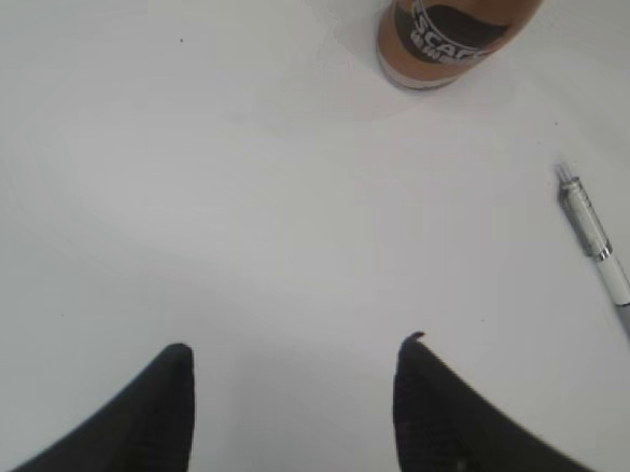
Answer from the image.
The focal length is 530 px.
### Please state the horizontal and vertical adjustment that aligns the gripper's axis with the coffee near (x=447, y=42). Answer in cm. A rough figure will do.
Right: 7 centimeters, up: 7 centimeters

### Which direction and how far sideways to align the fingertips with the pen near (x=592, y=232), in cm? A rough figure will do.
Right: 18 centimeters

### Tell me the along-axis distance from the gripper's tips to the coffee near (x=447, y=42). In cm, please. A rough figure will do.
17 centimeters

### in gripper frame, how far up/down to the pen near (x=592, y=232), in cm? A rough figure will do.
Down: 4 centimeters

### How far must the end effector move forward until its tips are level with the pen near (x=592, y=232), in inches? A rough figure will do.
8 inches

